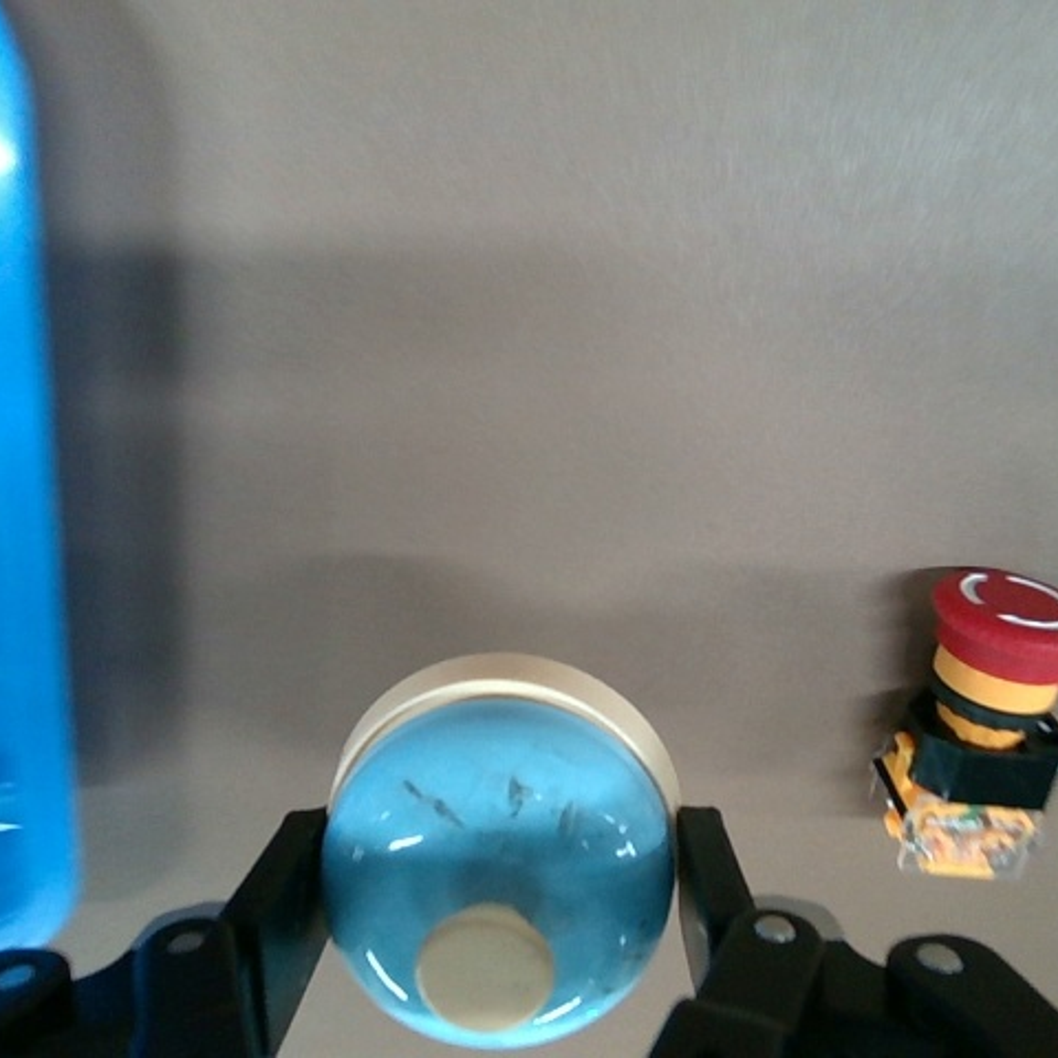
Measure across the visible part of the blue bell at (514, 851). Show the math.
Real span ≈ 5.6 cm
Opposite edges: (325, 842), (675, 860)
Span in pixels = sqrt((675 - 325)^2 + (860 - 842)^2) = 350 px
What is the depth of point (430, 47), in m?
0.188
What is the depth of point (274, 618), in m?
0.236
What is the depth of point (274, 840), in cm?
14.2
